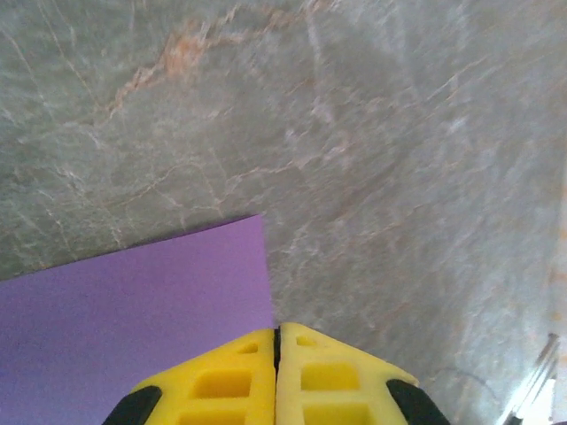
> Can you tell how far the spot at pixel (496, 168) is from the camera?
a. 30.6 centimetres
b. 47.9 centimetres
a
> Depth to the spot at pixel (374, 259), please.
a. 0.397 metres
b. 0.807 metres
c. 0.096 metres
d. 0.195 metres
d
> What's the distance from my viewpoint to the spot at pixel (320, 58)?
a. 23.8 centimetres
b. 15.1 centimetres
b
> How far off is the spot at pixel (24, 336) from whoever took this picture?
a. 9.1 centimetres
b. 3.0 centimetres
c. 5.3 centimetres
a
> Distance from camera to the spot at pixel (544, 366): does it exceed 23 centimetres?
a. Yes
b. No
a
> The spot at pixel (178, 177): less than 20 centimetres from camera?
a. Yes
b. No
a
